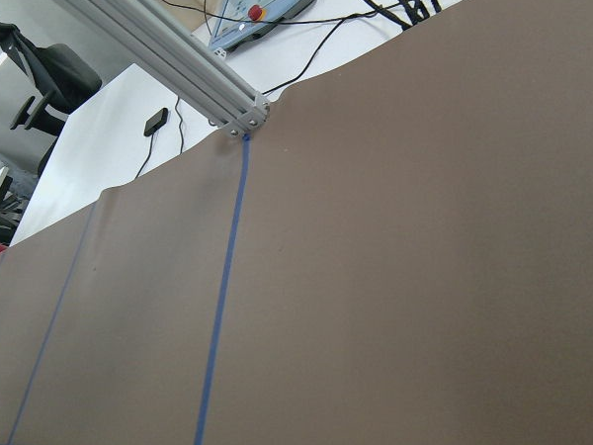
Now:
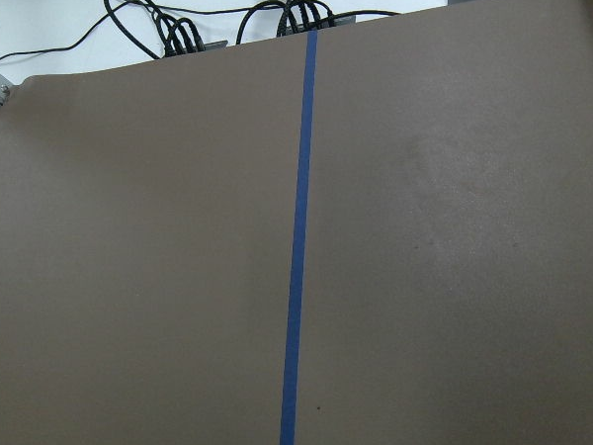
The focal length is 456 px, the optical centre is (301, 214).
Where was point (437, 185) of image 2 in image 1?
out of view
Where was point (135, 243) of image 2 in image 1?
[452, 200]
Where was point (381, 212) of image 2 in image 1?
out of view
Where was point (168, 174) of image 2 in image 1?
[469, 121]
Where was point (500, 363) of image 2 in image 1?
out of view
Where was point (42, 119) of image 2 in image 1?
[306, 120]
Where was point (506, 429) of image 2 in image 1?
out of view
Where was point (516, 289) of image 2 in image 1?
out of view
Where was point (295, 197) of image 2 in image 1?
out of view
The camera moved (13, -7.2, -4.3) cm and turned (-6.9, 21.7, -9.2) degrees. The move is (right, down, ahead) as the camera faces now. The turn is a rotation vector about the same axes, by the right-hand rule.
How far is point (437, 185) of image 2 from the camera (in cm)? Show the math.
In image 1: out of view, so can't triangulate
Estimated depth ≈ 34.9 cm
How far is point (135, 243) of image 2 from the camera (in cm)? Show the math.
In image 1: (452, 200)
Lens distortion: small
Without the rotation = (452, 200) rotated by (6.9, -21.7, 9.2) degrees = (280, 156)
Parallax in x = 280 - 135 = 145 px
Pixels from centre = 280 - 301 = -21 px
Depth = (focal length × move right - pixels from centre × move ahead) / parallax = (456 × 13 - (-21) × (-4.3)) / 145 = (5928 - 90.3) / 145 = 5837.7 / 145 = 40.3 cm
